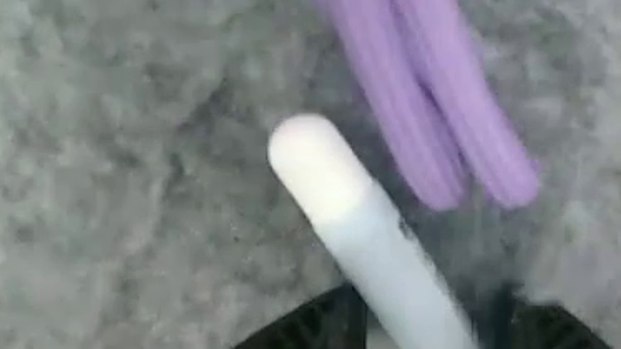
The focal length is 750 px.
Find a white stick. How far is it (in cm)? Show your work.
Position in the image: (371, 238)
Edge pixels: (385, 331), (451, 292)
Size in the image = sqrt((451 - 385)^2 + (331 - 292)^2) = 77 px
True size: about 1.3 cm
Depth = focal length * true size / size in the image = 750 * 1.3 / 77 = 12.7 cm
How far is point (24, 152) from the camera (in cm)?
11.9
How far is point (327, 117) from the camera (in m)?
0.117
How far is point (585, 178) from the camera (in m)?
0.120
